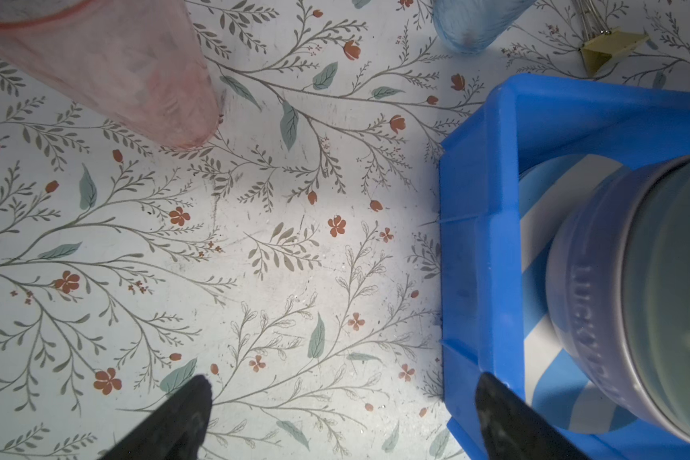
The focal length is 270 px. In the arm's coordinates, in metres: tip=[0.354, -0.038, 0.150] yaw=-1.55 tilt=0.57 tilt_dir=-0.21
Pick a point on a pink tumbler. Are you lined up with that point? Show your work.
Pink tumbler: at (111, 47)
Spot straight below the gripper: (314, 314)
Gap right in the image ≈ -0.086 m
Gap up in the image ≈ 0.120 m
Image right, in the arm's axes = (cos(yaw), sin(yaw)) = (cos(-1.55), sin(-1.55)) = (0.021, -1.000)
Image up, in the arm's axes = (-sin(yaw), cos(yaw)) = (1.000, 0.021)
Move = gap right × image right + gap up × image up = -0.086 × (0.021, -1.000) + 0.120 × (1.000, 0.021) = (0.118, 0.089) m
New position = tip + move = (0.354, -0.038) + (0.118, 0.089) = (0.472, 0.051) m
Length of the move = √(0.118² + 0.089²) = 0.148 m
Lined up (within 0.02 m)? 0.148 ≥ 0.02, so no
